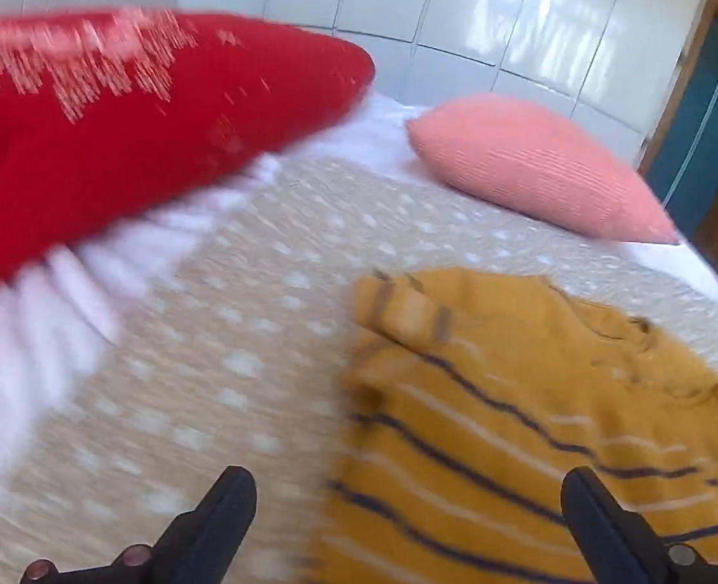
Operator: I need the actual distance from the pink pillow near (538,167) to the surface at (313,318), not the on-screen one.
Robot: Around 0.378 metres.
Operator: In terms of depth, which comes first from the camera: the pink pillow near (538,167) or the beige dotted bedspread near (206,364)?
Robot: The beige dotted bedspread.
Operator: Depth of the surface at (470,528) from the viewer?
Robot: Around 0.148 metres.
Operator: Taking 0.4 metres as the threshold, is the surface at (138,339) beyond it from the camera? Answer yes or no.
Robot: No.
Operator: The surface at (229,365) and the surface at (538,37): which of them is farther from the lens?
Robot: The surface at (538,37).
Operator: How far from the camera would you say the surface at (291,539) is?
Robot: Around 0.148 metres.
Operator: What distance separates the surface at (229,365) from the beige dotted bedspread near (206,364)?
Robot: Around 0.014 metres.
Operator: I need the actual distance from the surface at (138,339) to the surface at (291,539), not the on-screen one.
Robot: Around 0.152 metres.
